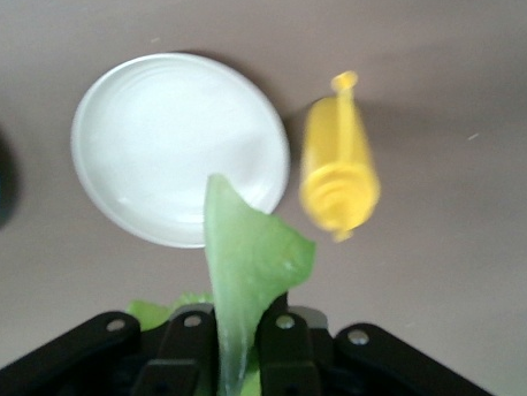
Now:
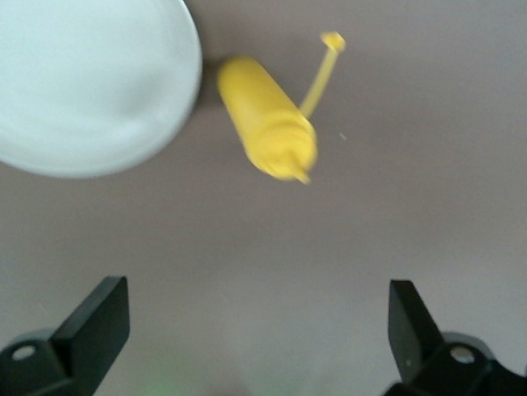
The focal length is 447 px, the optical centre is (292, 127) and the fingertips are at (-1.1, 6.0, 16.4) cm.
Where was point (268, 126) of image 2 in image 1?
[314, 184]
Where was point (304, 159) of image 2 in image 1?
[354, 206]
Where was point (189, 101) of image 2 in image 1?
[283, 157]
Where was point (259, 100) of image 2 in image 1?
[318, 153]
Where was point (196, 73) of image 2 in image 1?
[279, 130]
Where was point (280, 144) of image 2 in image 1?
[326, 200]
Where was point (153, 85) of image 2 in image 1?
[254, 151]
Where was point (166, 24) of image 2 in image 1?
[237, 98]
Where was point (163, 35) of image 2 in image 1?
[240, 107]
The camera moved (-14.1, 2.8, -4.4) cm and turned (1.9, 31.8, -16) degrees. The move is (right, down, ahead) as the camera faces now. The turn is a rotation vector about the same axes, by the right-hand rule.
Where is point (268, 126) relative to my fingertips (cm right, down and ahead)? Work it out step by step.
Match in image 1: (314, 184)
Lens distortion: small
Without the rotation = (314, 184) rotated by (-1.9, -31.8, 16) degrees = (24, 175)
Disparity in x = 24 - 268 = -244 px
Pixels from centre = 24 - 292 = -268 px
Depth = (focal length * move right - pixels from centre * move ahead) / disparity = (447 * (-14.1) - (-268) * (-4.4)) / (-244) = (-6302.7 - 1179.2) / (-244) = -7481.9 / (-244) = 30.7 cm
Right of the camera = (x - centre x) * depth / focal length = (268 - 292) * 30.7 / 447 = -1.6 cm
Down from the camera = (y - centre y) * depth / focal length = (126 - 127) * 30.7 / 447 = -0.1 cm
Offset = (right, down, depth) - fingertips = (-1.6, -0.1, 30.7) - (-1.1, 6.0, 16.4) = (-0.5, -6.1, 14.3) cm
Between the fingers? no
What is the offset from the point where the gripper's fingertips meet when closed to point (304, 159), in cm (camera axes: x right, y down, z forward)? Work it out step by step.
Match in image 1: (354, 206)
Lens distortion: small
Without the rotation = (354, 206) rotated by (-1.9, -31.8, 16) degrees = (66, 208)
Disparity in x = 66 - 304 = -238 px
Pixels from centre = 66 - 292 = -226 px
Depth = (focal length * move right - pixels from centre * move ahead) / disparity = (447 * (-14.1) - (-226) * (-4.4)) / (-238) = (-6302.7 - 994.4) / (-238) = -7297.1 / (-238) = 30.7 cm
Right of the camera = (x - centre x) * depth / focal length = (304 - 292) * 30.7 / 447 = 0.8 cm
Down from the camera = (y - centre y) * depth / focal length = (159 - 127) * 30.7 / 447 = 2.2 cm
Offset = (right, down, depth) - fingertips = (0.8, 2.2, 30.7) - (-1.1, 6.0, 16.4) = (1.9, -3.8, 14.3) cm
Between the fingers? no
